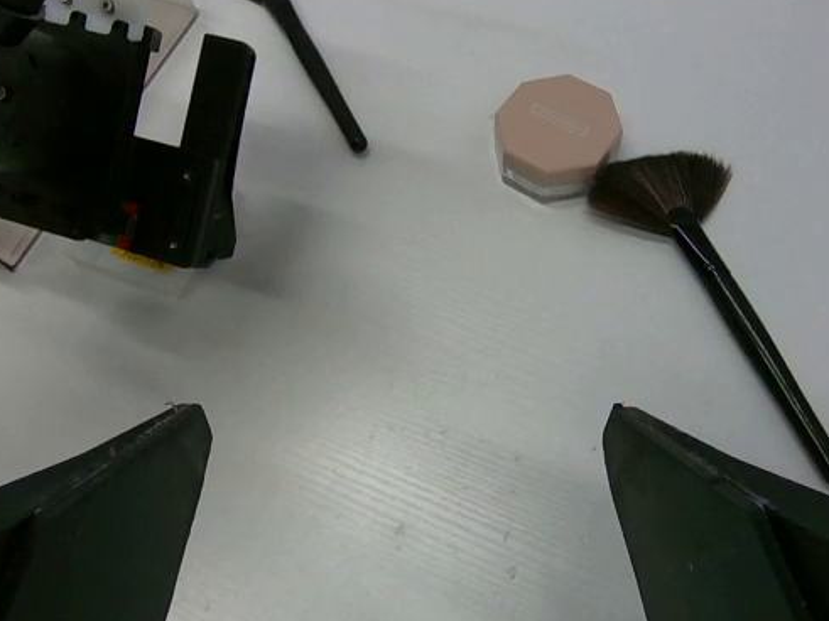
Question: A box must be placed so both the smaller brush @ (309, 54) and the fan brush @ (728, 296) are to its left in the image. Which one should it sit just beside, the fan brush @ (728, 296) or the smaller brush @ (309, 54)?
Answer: the fan brush

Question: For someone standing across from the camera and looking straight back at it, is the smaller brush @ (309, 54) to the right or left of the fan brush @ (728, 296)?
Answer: right

